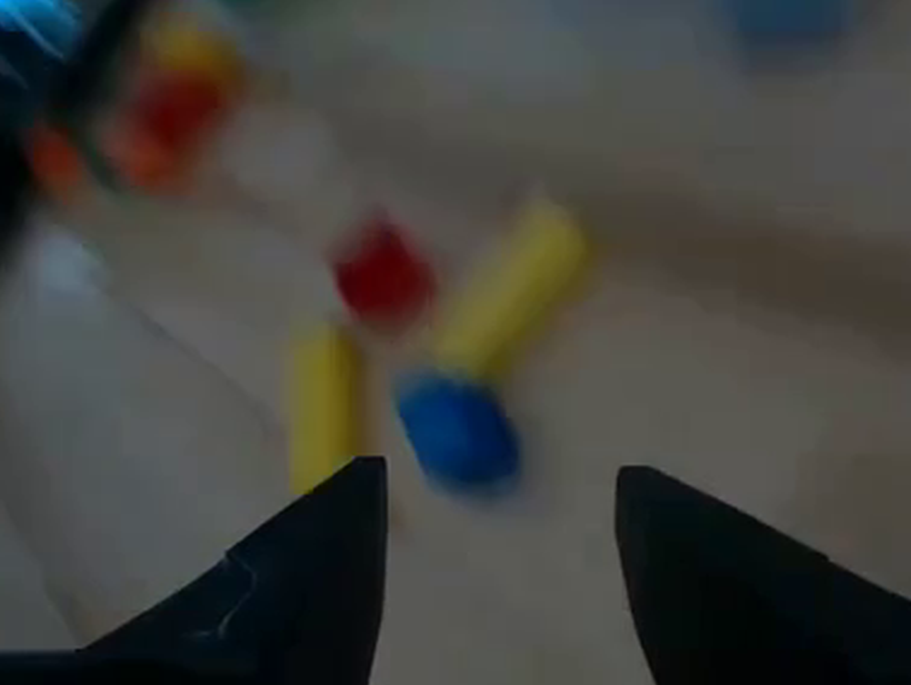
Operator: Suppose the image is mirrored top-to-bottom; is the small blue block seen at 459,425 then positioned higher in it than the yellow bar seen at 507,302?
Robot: yes
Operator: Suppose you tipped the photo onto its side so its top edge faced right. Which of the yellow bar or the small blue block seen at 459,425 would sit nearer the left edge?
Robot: the small blue block
